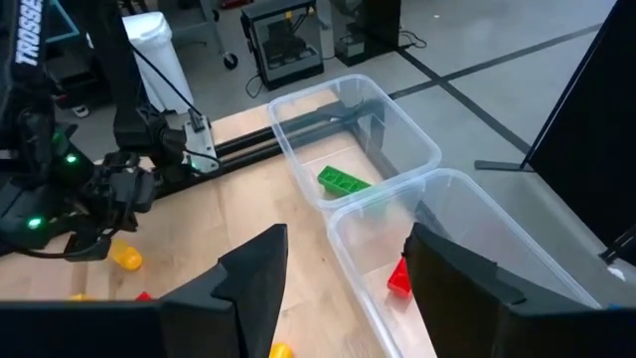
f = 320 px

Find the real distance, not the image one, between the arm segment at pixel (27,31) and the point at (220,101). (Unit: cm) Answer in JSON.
{"value_cm": 200.3}
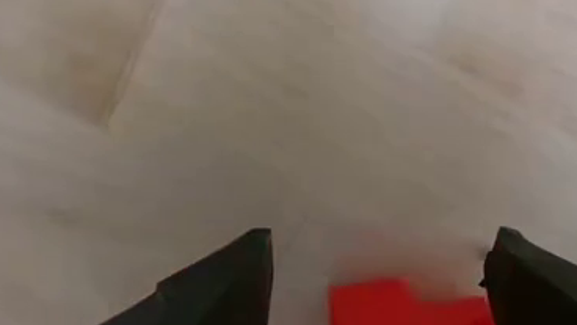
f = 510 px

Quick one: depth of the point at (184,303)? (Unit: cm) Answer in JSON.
{"value_cm": 7.1}
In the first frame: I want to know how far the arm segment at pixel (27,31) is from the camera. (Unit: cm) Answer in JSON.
{"value_cm": 34.1}
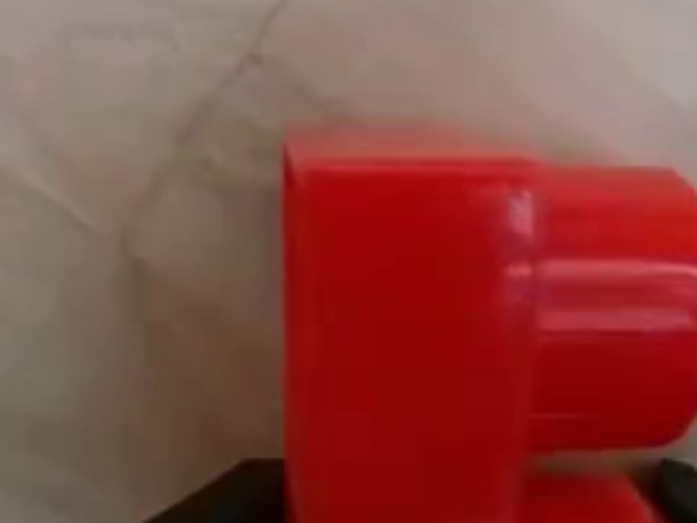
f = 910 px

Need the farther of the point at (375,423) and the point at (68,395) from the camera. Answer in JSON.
{"value": "point at (68,395)"}
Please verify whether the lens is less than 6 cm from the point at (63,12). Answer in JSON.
{"value": false}
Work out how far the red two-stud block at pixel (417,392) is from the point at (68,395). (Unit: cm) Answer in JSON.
{"value_cm": 4.1}
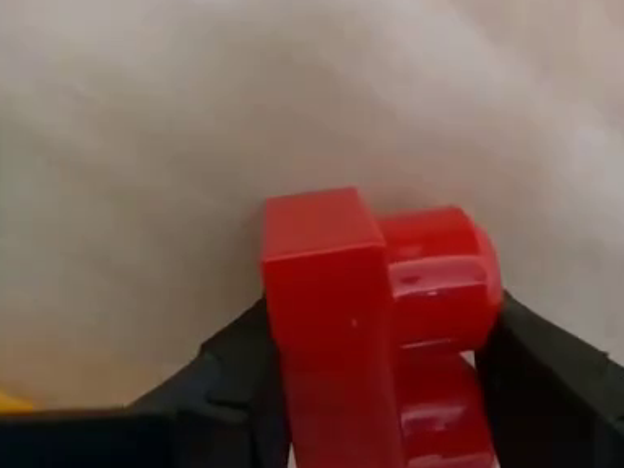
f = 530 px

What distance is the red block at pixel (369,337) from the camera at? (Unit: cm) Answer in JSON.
{"value_cm": 8.0}
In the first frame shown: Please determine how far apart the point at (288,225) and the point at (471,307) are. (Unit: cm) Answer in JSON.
{"value_cm": 49.6}
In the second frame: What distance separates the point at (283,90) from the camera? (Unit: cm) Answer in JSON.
{"value_cm": 10.7}
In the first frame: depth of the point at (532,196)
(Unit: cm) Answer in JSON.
{"value_cm": 155.8}
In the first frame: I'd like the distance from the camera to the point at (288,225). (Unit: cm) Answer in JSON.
{"value_cm": 55.4}
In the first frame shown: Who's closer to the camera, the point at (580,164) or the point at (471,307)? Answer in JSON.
{"value": "point at (471,307)"}
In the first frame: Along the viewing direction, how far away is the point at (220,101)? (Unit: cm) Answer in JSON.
{"value_cm": 226.6}
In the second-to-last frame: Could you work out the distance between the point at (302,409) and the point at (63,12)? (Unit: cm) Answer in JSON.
{"value_cm": 4.4}
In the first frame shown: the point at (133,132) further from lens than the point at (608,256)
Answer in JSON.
{"value": false}
